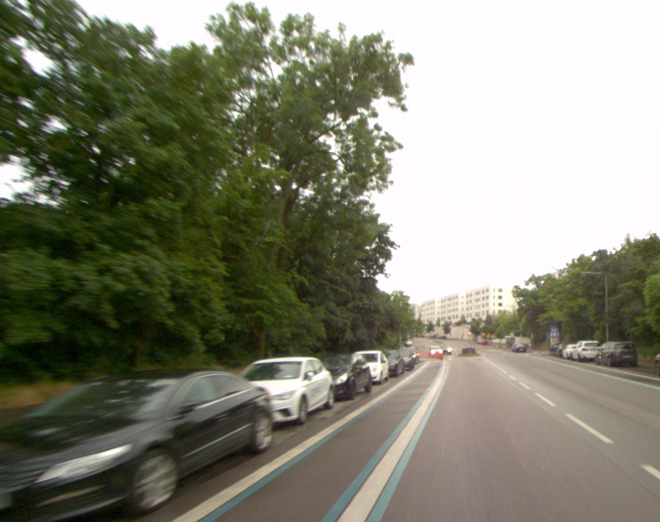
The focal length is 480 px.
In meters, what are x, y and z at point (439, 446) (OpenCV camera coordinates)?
(1.77, 3.05, 7.48)

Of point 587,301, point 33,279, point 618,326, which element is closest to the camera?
point 33,279

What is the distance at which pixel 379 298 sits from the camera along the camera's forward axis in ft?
160

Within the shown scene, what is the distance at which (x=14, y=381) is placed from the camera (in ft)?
50.6

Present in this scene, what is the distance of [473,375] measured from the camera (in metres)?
23.7

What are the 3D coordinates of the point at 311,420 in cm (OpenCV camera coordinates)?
(-43, 383, 1167)

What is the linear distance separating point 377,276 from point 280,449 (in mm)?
39583

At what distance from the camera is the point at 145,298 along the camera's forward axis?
15.2 m

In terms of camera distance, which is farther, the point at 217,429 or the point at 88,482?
the point at 217,429

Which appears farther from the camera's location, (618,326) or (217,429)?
(618,326)

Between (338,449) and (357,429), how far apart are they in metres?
1.92

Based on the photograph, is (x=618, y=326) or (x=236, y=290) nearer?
(x=236, y=290)

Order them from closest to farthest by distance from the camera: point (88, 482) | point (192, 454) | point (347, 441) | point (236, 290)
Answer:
point (88, 482)
point (192, 454)
point (347, 441)
point (236, 290)

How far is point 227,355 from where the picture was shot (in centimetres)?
2504

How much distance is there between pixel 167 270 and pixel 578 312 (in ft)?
157

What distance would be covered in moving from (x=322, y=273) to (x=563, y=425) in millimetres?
30276

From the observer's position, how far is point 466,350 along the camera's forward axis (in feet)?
211

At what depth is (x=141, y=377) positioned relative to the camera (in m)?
18.2

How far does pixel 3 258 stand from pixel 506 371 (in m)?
21.3

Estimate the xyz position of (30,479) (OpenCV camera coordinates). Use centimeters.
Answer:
(-241, 186, 459)

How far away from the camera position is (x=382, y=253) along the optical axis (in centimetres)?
4573

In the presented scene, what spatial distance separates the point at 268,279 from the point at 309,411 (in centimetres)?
1530

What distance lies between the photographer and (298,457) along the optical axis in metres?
7.66
